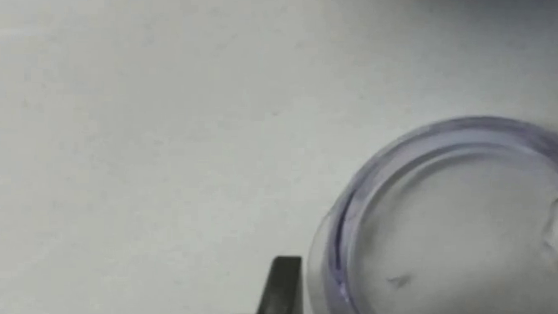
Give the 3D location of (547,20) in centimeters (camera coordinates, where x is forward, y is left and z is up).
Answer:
(14.6, -6.5, 3.3)

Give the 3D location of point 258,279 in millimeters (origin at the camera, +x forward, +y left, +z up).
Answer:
(175, 6, -35)

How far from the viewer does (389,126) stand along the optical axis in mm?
159

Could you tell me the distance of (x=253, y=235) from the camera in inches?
6.78

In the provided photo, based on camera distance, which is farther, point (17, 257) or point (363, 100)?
point (17, 257)

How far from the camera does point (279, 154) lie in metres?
0.17

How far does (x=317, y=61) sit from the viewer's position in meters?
0.16

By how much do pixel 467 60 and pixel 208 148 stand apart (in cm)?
7.1

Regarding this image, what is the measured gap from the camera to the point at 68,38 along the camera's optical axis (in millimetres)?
169

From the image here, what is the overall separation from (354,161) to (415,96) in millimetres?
23

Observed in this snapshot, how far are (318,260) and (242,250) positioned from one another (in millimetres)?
22

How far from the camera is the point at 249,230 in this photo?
172 mm

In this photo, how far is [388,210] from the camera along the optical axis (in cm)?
16.3

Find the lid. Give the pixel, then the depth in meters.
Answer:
(470,253), 0.161 meters

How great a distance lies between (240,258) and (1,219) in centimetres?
7.0

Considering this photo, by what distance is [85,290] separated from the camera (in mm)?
186

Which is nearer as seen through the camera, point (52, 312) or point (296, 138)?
point (296, 138)
